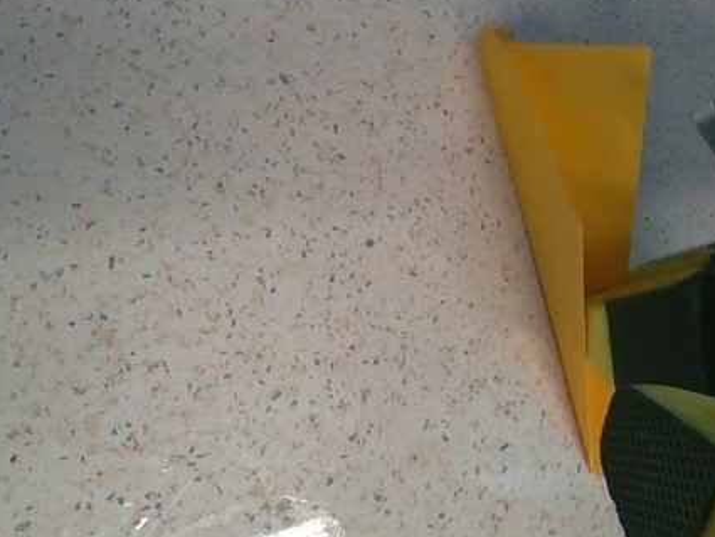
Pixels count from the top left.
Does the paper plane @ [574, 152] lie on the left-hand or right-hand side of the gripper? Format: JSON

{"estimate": "right"}

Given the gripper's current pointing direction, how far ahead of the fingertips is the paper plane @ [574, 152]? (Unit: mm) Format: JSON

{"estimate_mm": 205}

